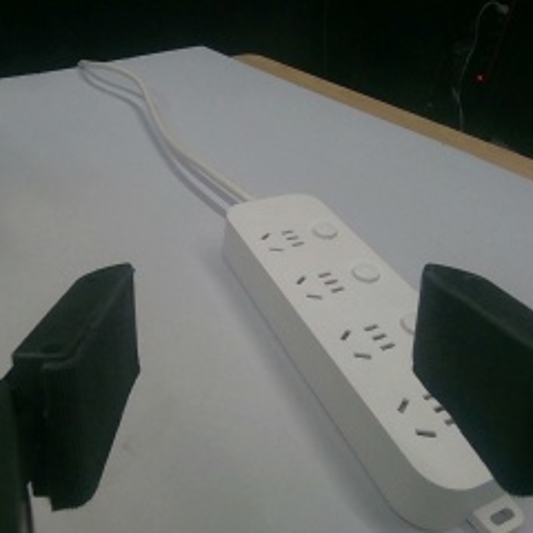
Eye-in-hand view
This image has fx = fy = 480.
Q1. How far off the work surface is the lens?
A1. about 19.0cm

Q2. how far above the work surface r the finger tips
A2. about 11.6cm

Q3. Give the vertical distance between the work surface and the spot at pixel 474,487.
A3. about 3.2cm

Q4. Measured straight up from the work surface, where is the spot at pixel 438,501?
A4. about 2.1cm

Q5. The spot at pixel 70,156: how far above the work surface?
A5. about 0.0cm

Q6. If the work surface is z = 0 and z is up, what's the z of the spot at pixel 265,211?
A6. about 3.2cm

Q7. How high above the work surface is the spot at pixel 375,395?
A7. about 3.2cm

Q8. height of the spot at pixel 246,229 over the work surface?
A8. about 3.2cm

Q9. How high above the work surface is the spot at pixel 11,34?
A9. about 3.5cm

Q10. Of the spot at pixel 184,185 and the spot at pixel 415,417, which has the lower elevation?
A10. the spot at pixel 184,185

